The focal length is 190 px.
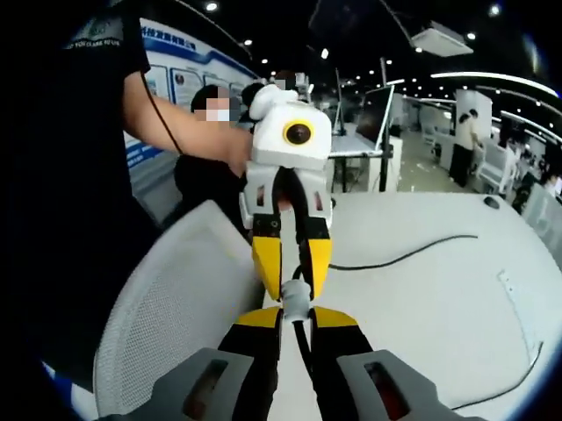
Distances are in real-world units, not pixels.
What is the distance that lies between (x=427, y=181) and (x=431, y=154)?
64.05 inches

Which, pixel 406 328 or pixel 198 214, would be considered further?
pixel 198 214

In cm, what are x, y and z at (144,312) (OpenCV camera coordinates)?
(-19.3, 12.7, 16.7)

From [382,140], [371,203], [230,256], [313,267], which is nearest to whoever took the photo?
[313,267]

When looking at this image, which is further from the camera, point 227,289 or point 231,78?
point 231,78

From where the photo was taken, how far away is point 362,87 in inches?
139.24

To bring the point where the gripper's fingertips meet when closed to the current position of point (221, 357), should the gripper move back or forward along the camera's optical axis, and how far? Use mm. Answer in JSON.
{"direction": "back", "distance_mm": 75}

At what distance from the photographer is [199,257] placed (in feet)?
0.958

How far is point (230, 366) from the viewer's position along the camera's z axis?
1.82 inches

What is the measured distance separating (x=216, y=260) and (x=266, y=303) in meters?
0.120

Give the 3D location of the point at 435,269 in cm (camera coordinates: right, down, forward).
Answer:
(32.1, 11.4, 30.1)

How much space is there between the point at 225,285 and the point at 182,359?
16.2cm

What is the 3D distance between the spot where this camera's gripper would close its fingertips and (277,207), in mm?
81

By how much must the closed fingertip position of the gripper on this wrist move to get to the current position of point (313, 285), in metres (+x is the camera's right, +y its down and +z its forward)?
(0.014, -0.010, 0.009)

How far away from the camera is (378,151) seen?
0.542 meters

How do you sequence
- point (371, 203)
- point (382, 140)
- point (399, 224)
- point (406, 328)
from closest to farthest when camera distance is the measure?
point (406, 328) < point (399, 224) < point (371, 203) < point (382, 140)

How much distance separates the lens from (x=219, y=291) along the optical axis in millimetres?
295

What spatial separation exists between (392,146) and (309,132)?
2.194 ft

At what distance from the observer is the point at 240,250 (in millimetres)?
377

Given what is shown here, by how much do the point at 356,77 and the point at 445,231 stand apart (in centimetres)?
480.0

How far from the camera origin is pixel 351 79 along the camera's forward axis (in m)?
3.475

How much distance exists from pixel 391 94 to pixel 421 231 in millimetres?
419

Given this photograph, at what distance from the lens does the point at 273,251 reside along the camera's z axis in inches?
5.39

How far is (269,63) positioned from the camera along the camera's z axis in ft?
10.102

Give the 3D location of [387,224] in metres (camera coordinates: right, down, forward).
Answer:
(0.267, 0.020, 0.455)

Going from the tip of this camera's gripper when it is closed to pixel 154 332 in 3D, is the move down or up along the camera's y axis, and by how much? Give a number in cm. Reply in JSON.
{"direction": "down", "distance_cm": 9.2}

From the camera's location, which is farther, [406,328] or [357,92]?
[357,92]
